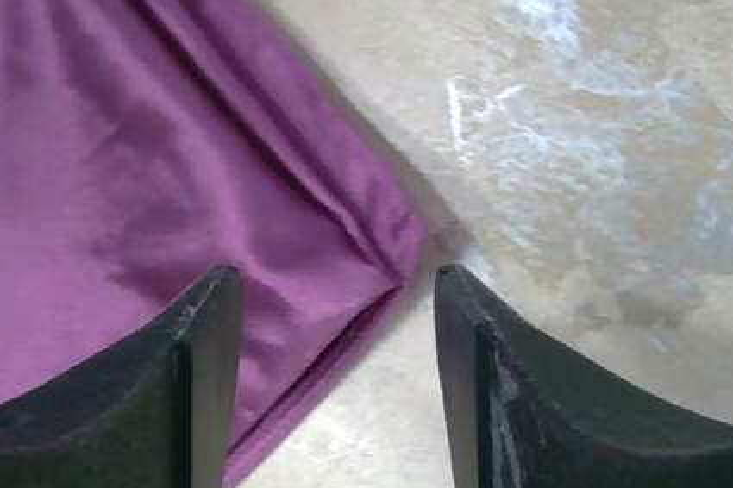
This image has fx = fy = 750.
Q1. To center the gripper on the cloth at [59, 137], go left or right?
A. right
B. left
A1. B.

